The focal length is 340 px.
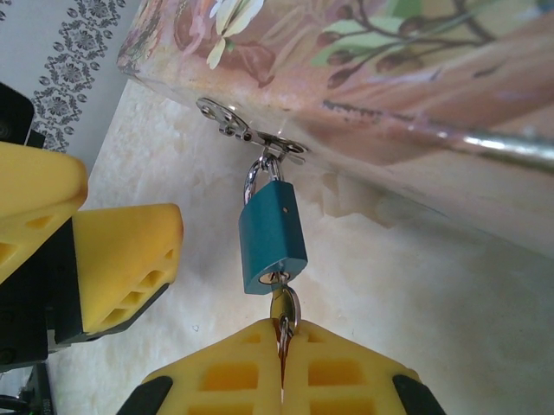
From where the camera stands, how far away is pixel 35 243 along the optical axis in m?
0.09

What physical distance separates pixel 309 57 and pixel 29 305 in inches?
6.13

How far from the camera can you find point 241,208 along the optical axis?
0.21 meters

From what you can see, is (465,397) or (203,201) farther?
(203,201)

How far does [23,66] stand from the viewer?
52.3 centimetres

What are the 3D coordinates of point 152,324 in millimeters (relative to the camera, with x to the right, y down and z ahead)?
(-90, 83, 246)

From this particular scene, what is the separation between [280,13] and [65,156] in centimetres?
7.1

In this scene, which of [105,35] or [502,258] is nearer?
[502,258]

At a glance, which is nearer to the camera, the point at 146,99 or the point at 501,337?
the point at 501,337

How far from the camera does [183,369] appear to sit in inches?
2.61

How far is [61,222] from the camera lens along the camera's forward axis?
9.4cm

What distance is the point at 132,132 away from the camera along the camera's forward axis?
0.43 m

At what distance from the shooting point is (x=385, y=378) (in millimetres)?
63

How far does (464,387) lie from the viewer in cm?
9.8

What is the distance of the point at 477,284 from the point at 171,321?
18.9 centimetres

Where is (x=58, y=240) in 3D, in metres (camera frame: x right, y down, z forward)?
(-0.102, 0.014, 0.157)

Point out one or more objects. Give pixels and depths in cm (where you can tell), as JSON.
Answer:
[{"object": "pink illustrated tin", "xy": [389, 78]}, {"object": "small silver hasp", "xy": [251, 134], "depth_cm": 10.2}, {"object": "padlock", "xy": [273, 234], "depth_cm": 8.7}, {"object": "key", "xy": [284, 307], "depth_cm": 8.6}]

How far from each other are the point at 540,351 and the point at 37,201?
0.14 metres
